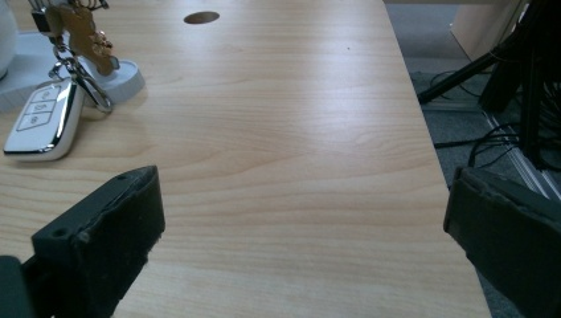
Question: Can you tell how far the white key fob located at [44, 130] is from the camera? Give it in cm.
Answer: The white key fob located at [44, 130] sits about 19.8 cm away.

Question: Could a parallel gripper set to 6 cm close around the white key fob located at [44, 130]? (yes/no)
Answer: yes

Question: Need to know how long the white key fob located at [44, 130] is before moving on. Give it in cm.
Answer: close to 6.6 cm

